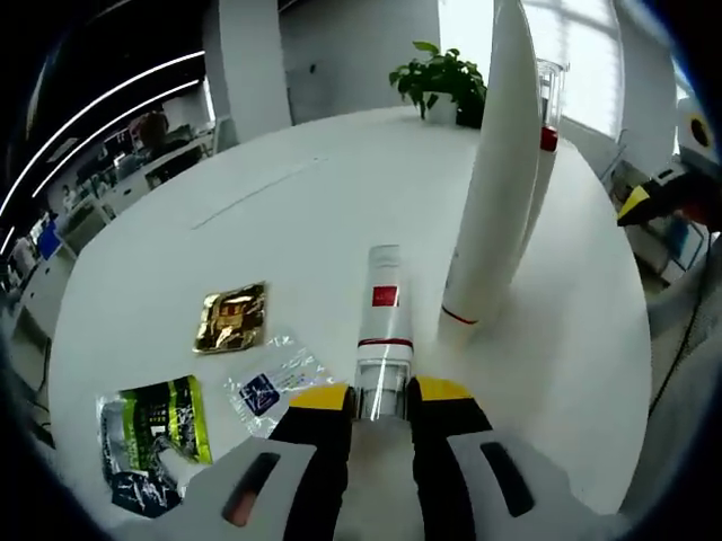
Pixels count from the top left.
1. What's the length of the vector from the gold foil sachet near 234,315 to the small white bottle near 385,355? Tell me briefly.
Just about 13.2 centimeters.
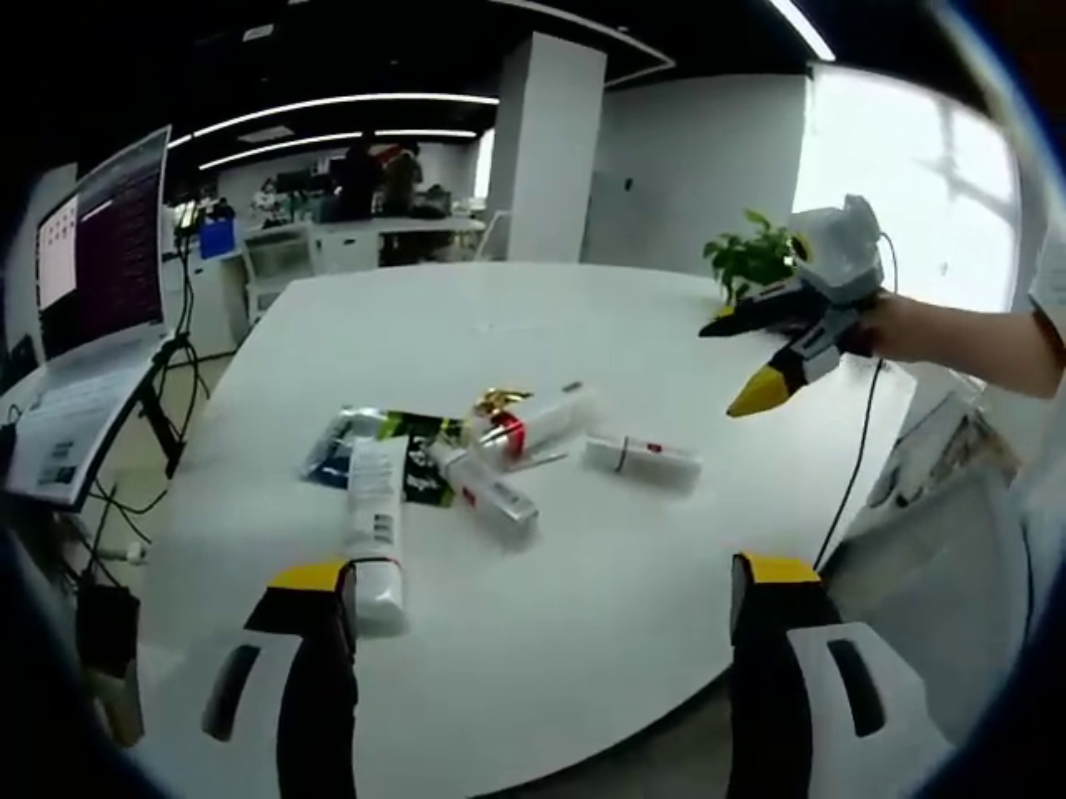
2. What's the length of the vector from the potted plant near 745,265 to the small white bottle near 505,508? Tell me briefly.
Just about 101.5 centimeters.
